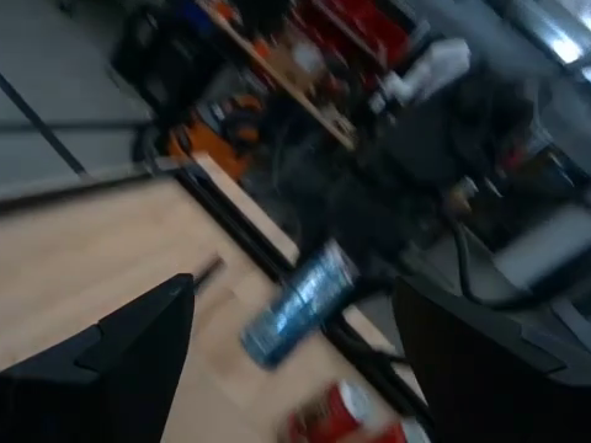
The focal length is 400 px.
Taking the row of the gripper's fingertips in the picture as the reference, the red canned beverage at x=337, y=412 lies below it.
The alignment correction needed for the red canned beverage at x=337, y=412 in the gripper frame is 0.08 metres right and 0.32 metres down.
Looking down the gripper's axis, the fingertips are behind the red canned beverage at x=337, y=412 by 0.27 metres.
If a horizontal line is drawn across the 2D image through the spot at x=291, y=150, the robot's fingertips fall below it.
